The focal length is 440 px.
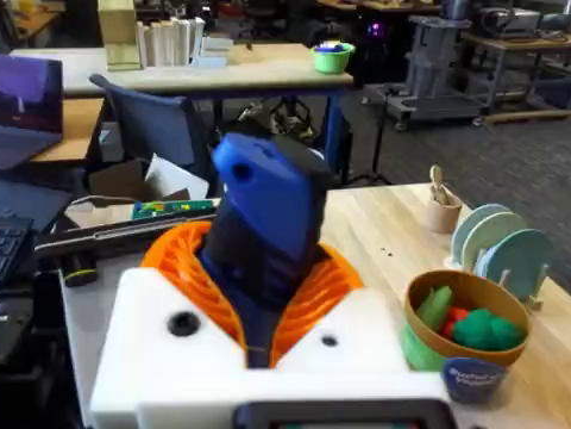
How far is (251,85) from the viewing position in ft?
7.210

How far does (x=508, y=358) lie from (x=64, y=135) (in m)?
1.438

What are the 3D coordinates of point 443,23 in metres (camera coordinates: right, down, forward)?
(1.397, -1.705, 3.967)

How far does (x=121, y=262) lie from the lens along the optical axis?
10.87 inches

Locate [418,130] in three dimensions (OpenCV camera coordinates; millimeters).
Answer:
(1168, -746, 3947)

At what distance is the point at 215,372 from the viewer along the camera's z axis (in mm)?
107

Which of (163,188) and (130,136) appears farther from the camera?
(130,136)

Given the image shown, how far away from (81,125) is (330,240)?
3.704ft

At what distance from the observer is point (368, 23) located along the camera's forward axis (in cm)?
481.6

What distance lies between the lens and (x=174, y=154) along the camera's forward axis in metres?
1.450

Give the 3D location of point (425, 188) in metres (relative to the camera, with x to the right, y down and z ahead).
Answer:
(0.314, -0.058, 1.009)

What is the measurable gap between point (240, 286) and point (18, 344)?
239 mm

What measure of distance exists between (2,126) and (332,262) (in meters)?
1.607

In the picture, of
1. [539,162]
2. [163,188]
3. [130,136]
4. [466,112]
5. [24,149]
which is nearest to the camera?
[163,188]

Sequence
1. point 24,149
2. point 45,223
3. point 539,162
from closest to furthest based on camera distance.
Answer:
1. point 45,223
2. point 24,149
3. point 539,162

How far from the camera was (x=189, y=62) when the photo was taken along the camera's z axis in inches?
95.58

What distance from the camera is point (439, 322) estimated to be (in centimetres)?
55.2

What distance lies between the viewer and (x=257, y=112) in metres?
2.924

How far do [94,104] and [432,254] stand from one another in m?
1.483

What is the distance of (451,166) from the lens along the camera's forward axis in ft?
10.908

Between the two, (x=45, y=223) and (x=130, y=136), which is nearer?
(x=45, y=223)

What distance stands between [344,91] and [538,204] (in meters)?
1.509

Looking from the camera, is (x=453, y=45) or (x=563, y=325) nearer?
(x=563, y=325)
